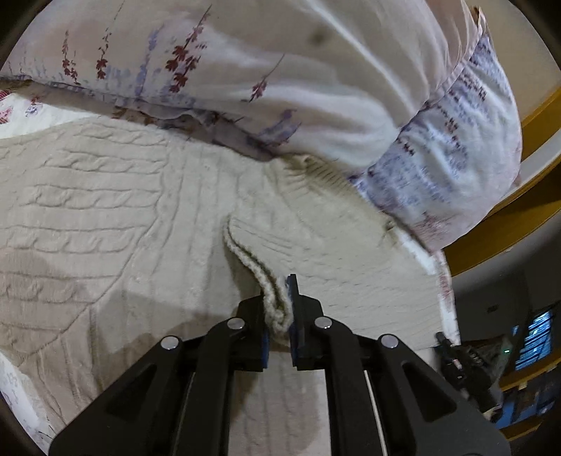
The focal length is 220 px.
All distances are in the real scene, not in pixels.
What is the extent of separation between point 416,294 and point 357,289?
6.27 inches

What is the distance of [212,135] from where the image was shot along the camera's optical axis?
166mm

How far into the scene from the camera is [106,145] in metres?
0.094

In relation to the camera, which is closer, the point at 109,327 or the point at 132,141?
the point at 109,327

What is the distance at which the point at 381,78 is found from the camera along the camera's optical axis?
0.133 metres

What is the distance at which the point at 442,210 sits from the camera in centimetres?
30.8

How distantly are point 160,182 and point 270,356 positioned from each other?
0.124 metres

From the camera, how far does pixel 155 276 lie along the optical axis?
0.094 m

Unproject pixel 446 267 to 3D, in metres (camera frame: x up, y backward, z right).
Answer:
(-0.126, -0.552, 0.557)

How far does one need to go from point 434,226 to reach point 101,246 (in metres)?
0.479

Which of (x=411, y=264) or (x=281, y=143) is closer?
(x=281, y=143)

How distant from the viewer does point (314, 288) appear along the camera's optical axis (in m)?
0.157

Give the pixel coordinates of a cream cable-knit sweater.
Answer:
[105,218]

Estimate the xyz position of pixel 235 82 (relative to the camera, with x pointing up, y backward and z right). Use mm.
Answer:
(98, -118, -30)

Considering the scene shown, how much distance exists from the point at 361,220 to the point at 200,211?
19.2cm

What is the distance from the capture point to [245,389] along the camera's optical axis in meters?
0.094

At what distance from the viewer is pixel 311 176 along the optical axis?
20.1cm

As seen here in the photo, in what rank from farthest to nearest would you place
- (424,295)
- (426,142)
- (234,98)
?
(424,295)
(426,142)
(234,98)
